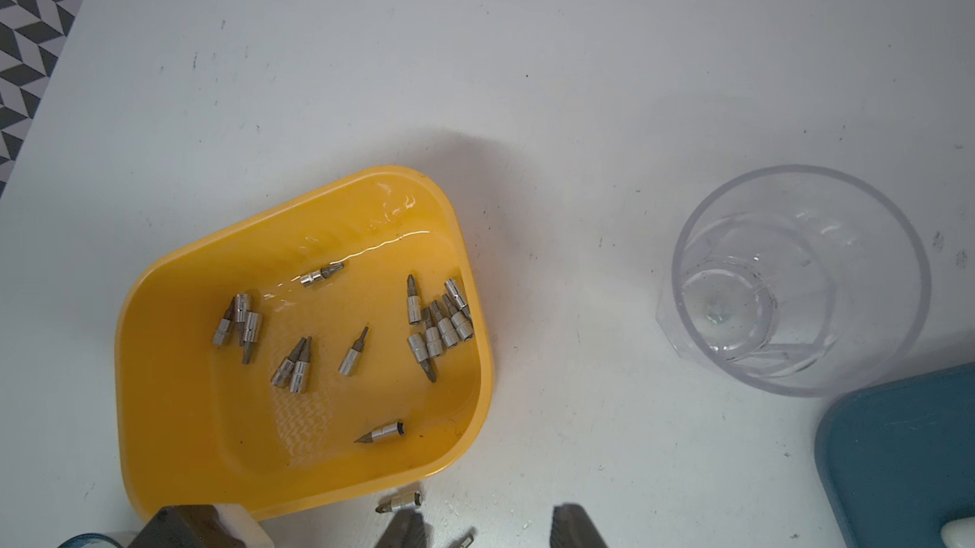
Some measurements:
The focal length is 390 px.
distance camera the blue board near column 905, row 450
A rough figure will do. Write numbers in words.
twenty centimetres
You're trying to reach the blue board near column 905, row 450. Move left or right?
right
